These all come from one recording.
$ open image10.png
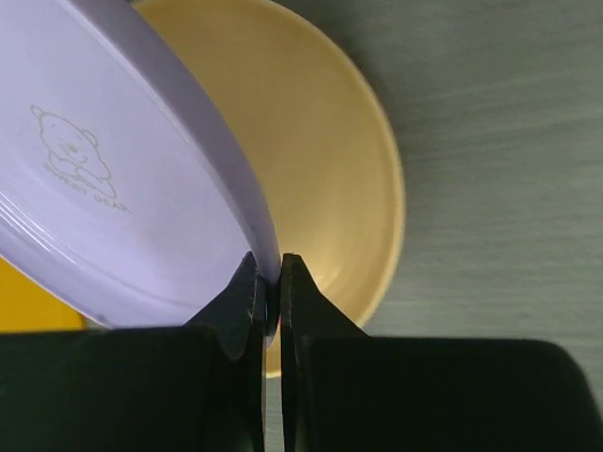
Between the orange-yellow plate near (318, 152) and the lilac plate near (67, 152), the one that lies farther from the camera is the orange-yellow plate.
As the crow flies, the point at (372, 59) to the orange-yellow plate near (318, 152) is 5.0 centimetres.
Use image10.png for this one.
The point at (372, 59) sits 20.6 centimetres from the camera.
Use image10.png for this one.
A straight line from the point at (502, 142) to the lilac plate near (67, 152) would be 17.9 centimetres long.
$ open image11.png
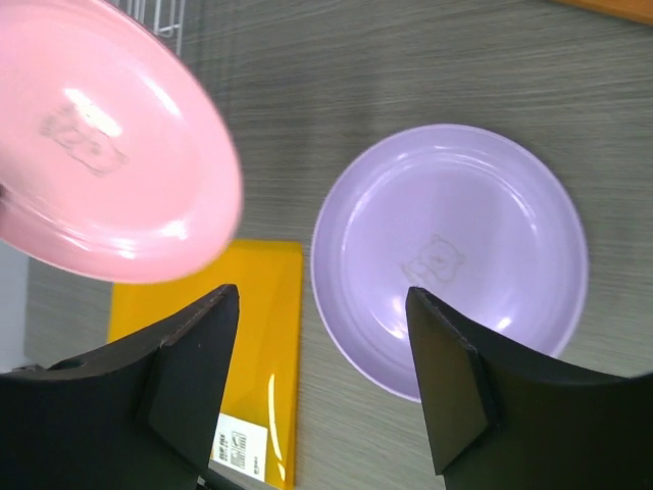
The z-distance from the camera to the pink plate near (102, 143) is 23.7 centimetres.
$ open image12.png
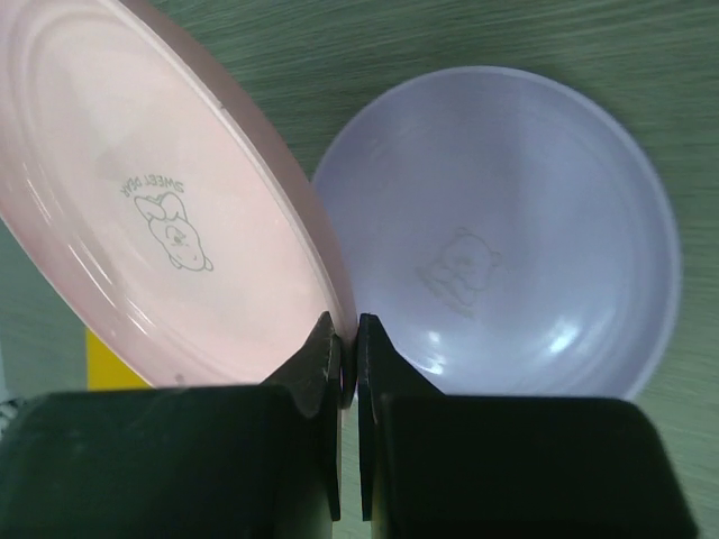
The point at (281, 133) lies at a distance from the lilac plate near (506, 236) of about 17.8 centimetres.
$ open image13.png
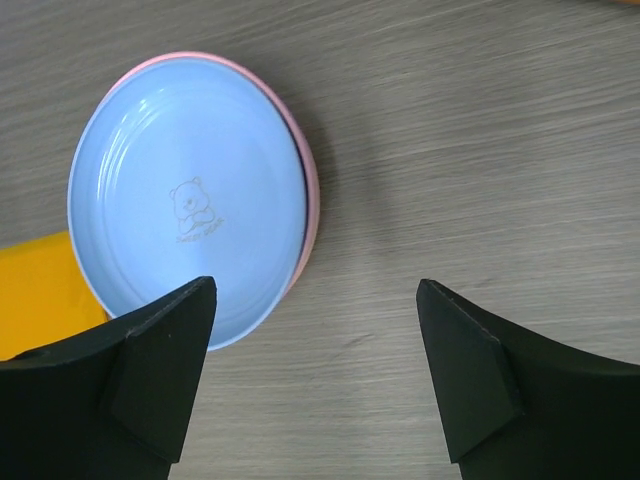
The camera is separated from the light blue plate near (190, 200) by 30.3 centimetres.
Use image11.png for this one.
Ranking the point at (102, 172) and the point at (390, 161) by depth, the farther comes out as the point at (390, 161).
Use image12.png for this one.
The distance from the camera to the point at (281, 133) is 31.4 centimetres.
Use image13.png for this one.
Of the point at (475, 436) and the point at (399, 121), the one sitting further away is the point at (399, 121).
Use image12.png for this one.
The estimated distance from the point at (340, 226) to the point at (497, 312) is 10.4 centimetres.
